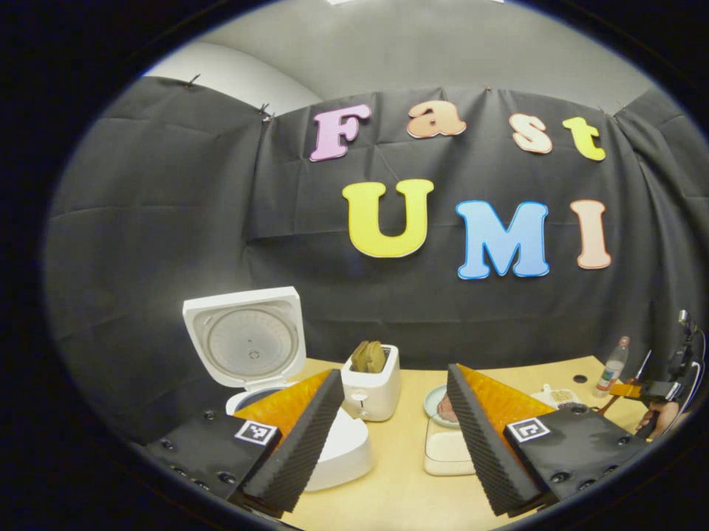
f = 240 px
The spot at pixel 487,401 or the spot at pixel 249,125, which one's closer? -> spot at pixel 487,401
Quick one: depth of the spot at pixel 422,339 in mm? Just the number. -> 853
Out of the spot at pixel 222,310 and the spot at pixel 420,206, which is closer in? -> spot at pixel 222,310
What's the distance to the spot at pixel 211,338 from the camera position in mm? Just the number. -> 411
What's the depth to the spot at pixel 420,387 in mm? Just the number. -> 684
